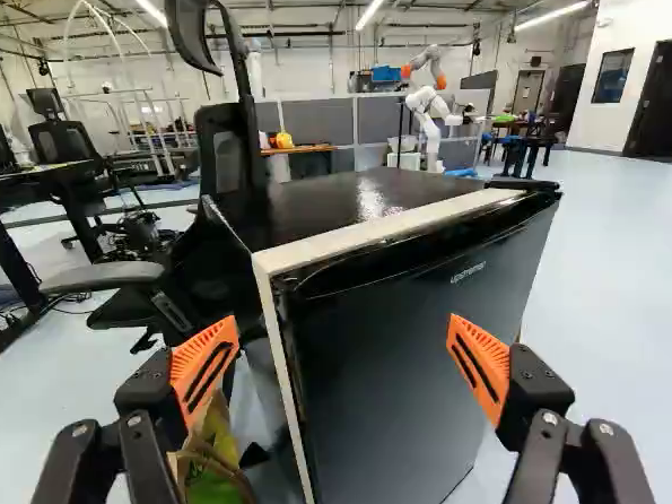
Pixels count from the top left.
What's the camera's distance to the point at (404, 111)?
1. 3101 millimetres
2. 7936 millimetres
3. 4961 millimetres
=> 1.
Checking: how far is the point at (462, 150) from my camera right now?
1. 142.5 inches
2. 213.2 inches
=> 1.
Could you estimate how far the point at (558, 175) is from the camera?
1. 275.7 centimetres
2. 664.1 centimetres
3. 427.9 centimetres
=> 3.
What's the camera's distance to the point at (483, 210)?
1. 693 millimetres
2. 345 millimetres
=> 2.
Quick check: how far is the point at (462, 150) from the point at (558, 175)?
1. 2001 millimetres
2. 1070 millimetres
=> 1.
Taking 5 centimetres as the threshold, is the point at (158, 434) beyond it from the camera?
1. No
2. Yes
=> 2.
